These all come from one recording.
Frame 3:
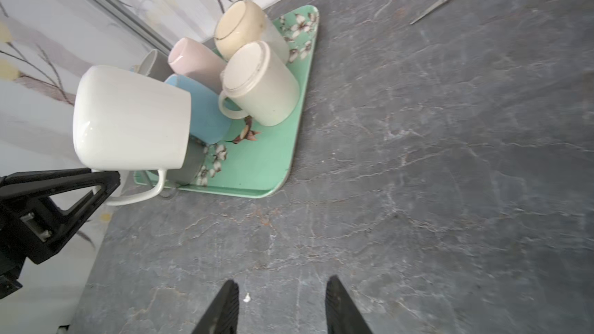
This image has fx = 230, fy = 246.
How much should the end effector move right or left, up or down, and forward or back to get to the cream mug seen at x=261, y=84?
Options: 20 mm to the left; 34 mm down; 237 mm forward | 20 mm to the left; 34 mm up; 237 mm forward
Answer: 20 mm to the left; 34 mm up; 237 mm forward
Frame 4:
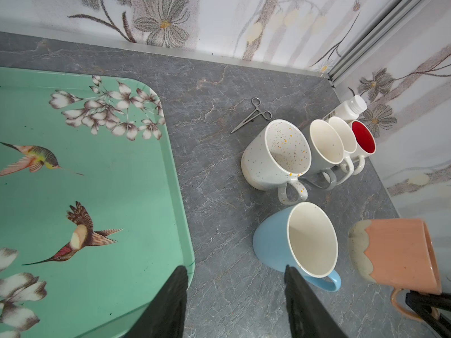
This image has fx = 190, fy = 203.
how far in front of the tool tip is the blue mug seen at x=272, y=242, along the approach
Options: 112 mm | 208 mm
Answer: 112 mm
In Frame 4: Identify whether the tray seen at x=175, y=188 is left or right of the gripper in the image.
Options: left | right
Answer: left
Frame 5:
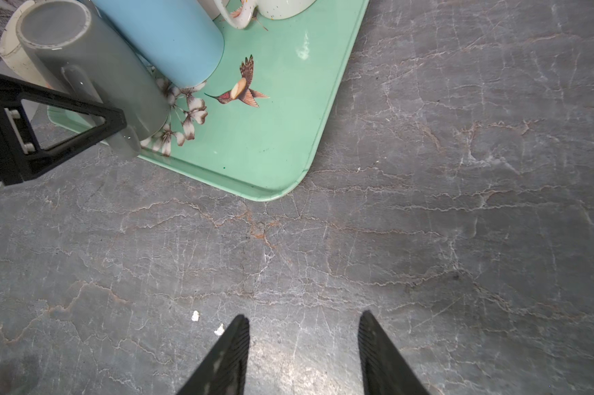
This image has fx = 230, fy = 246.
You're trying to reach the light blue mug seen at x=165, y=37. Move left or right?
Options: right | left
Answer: left
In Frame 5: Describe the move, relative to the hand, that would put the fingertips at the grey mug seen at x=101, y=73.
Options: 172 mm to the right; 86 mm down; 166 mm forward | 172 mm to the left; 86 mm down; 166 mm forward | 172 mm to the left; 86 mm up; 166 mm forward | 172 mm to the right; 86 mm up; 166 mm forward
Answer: 172 mm to the left; 86 mm up; 166 mm forward
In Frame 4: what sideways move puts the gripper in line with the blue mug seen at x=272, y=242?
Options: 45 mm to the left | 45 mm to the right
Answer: 45 mm to the right
